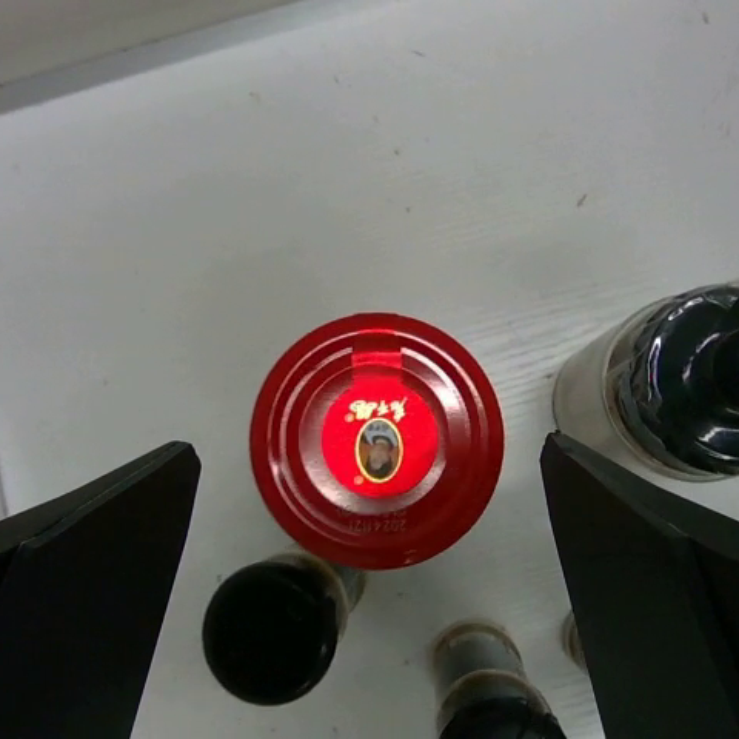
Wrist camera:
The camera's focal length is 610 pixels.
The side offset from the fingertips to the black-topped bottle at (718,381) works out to 97 mm right.
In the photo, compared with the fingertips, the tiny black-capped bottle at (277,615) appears lower.
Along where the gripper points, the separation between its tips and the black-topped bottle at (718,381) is 24 mm.
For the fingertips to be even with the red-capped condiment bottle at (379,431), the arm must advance 7 mm.
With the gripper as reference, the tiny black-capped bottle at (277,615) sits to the left.
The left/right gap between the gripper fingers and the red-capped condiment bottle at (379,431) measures 3 mm right.
